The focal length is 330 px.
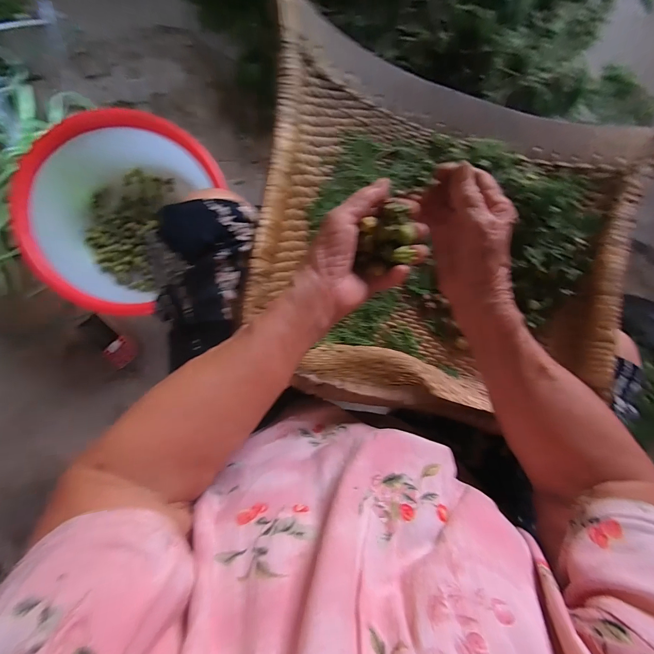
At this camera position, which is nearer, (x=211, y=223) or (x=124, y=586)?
(x=124, y=586)

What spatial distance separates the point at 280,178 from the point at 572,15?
102.1 cm

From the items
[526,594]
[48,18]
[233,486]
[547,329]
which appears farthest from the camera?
[48,18]

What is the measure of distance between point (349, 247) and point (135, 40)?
82.2 cm

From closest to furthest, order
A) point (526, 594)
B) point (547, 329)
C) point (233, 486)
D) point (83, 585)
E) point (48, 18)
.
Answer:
point (83, 585)
point (526, 594)
point (233, 486)
point (547, 329)
point (48, 18)

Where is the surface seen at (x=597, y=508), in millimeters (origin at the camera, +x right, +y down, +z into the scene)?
(199, 134, 243)

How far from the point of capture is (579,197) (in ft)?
1.393

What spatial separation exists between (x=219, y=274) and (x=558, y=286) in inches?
15.37

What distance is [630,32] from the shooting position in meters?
0.798

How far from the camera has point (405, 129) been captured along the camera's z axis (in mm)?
441

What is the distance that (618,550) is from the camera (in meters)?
0.218

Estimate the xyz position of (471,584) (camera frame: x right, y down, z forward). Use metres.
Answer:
(0.088, 0.157, 0.201)

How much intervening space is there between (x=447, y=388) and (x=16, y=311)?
85.0 cm

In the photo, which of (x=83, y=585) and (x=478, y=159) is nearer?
(x=83, y=585)

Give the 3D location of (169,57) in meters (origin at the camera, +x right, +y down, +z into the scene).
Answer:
(-0.351, -0.601, 0.736)

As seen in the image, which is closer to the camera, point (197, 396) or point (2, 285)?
point (197, 396)

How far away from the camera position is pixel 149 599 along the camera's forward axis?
160mm

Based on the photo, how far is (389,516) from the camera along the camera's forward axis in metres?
0.240

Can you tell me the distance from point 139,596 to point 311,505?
0.118 meters

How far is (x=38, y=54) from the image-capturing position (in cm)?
66.3

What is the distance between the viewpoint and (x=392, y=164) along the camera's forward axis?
0.435m

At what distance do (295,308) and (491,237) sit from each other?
0.568ft

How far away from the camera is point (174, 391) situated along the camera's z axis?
0.734 feet
